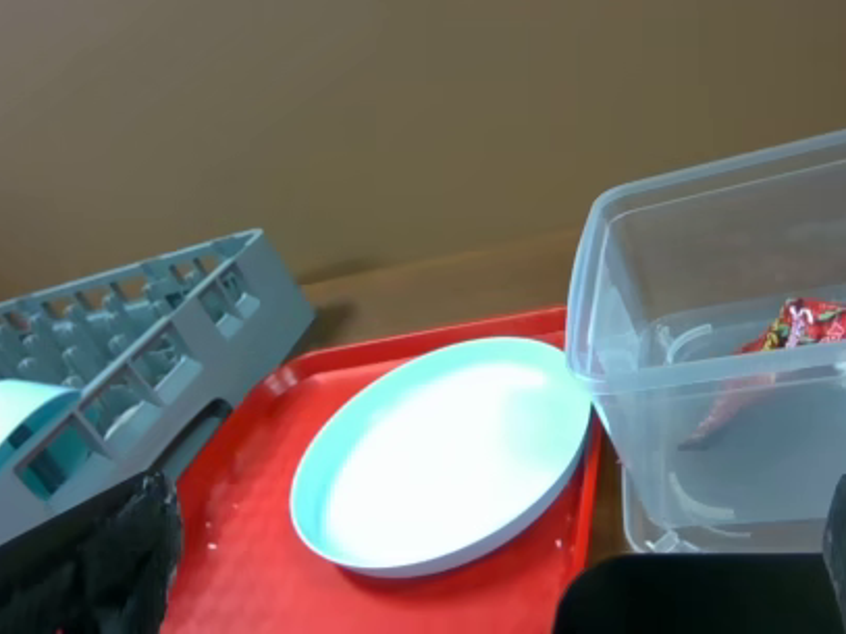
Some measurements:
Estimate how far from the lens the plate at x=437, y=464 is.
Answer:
397 mm
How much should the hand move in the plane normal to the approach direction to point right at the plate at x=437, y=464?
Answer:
left by 40 mm / down by 204 mm
